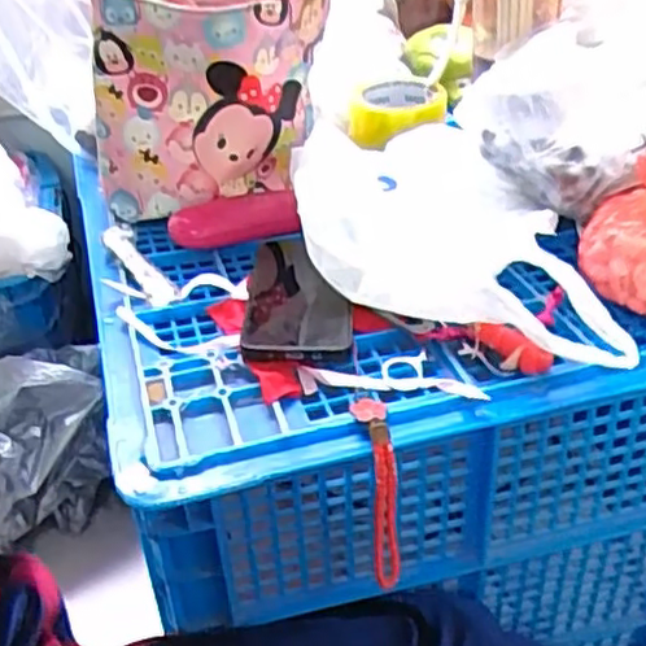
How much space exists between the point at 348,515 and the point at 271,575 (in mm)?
70

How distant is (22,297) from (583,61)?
72.6cm

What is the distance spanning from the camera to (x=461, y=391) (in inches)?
21.89

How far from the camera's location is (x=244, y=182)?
0.77m

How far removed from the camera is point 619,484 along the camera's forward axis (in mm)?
626

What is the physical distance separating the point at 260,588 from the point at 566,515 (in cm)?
23.4

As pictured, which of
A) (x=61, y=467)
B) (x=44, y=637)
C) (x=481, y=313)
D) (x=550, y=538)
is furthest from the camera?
(x=61, y=467)

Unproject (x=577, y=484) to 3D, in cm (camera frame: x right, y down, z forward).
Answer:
(18.3, 11.7, 61.3)

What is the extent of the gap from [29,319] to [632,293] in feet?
2.47

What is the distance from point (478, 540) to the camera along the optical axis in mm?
614

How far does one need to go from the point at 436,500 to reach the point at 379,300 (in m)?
0.15

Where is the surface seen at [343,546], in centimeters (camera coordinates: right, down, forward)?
(1.4, 15.7, 58.0)

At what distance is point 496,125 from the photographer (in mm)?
653

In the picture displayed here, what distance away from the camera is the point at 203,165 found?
727 mm

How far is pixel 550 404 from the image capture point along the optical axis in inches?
21.64

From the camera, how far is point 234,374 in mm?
573

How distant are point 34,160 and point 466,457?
88.8 cm

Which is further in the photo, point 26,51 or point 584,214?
point 26,51

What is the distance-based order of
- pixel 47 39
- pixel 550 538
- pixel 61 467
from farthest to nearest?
1. pixel 61 467
2. pixel 47 39
3. pixel 550 538

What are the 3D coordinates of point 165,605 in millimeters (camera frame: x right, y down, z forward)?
(-112, 200, 573)

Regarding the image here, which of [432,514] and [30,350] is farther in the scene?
[30,350]

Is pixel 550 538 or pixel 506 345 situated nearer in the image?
pixel 506 345

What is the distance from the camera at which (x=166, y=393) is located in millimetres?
557
